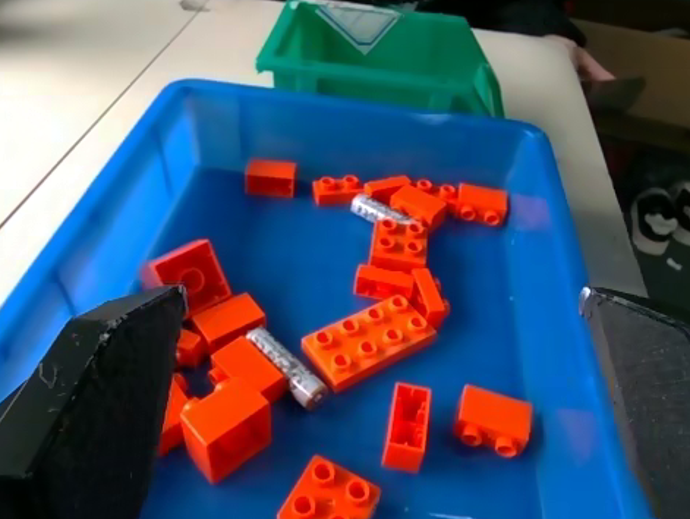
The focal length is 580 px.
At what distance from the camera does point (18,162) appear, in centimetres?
35.8cm
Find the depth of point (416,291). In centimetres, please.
28.7cm
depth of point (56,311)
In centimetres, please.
22.3cm
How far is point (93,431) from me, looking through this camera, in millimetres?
64mm
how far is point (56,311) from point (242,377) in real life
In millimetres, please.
78mm
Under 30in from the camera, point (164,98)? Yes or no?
yes
